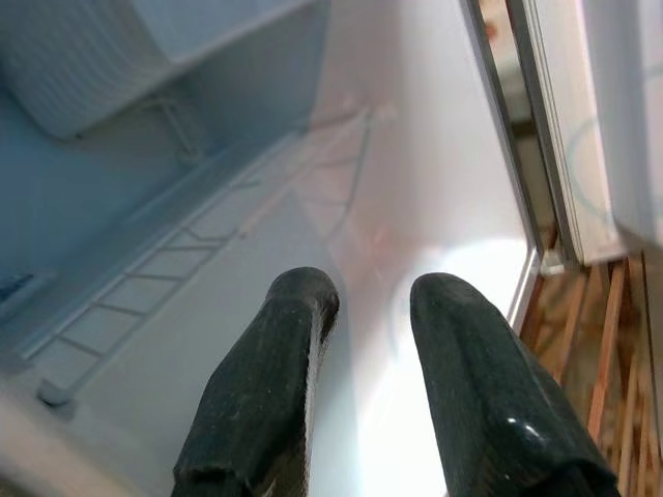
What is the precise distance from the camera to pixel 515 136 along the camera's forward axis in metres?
0.36

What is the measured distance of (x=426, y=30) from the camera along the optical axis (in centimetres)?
33.1

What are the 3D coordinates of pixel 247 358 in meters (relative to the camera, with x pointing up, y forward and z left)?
(-0.017, 0.066, 0.014)

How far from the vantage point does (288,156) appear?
1.324 feet

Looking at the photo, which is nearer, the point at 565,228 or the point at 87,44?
the point at 87,44

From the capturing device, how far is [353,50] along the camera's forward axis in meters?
0.37

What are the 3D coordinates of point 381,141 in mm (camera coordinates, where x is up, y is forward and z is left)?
(106, 417, -47)

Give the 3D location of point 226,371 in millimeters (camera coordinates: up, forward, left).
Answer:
(-19, 66, 17)

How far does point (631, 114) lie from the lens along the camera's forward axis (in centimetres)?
27.9

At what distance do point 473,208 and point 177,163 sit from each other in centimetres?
33.4

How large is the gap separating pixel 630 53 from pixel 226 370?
12.35 inches

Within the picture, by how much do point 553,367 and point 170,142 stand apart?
451 millimetres

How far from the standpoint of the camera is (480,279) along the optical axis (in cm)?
41.1

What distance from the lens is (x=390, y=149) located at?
41.8 centimetres

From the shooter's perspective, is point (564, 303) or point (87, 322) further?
point (564, 303)

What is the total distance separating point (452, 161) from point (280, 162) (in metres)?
0.16

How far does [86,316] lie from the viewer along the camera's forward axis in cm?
27.9

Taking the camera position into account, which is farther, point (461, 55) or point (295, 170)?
point (295, 170)

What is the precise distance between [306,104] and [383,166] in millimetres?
102

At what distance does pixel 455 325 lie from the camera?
2.90 inches

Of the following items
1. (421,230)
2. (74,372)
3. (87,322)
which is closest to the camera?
(74,372)

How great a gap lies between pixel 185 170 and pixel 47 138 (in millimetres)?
143

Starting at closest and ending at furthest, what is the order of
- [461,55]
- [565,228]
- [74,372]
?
[74,372] → [461,55] → [565,228]
